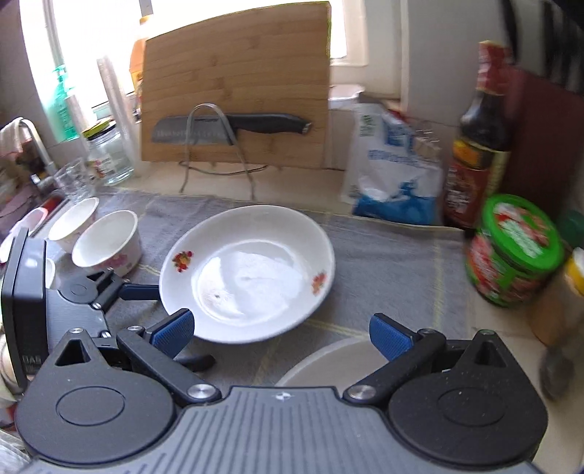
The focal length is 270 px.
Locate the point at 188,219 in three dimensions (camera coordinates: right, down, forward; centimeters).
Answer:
(-13.6, -4.0, 37.5)

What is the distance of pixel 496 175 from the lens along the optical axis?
22.7cm

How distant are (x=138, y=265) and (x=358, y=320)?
272mm

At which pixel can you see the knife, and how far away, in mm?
(234, 128), 351 mm

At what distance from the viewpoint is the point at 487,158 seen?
0.22 m

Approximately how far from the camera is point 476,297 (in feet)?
0.77

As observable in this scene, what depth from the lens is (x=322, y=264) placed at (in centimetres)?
25.7

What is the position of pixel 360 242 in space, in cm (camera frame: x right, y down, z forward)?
(8.9, -0.6, 30.8)

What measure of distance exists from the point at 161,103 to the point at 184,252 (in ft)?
0.94

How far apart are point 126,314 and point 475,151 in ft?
1.38

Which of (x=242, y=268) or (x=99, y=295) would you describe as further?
(x=242, y=268)

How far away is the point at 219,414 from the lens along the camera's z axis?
48 millimetres

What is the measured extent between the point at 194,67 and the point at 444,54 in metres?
0.37

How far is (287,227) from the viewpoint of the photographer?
1.004ft

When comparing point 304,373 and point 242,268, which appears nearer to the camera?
point 304,373

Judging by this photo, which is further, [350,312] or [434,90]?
[434,90]

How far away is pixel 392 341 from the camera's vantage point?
9.8 centimetres

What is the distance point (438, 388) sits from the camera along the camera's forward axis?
0.05 m
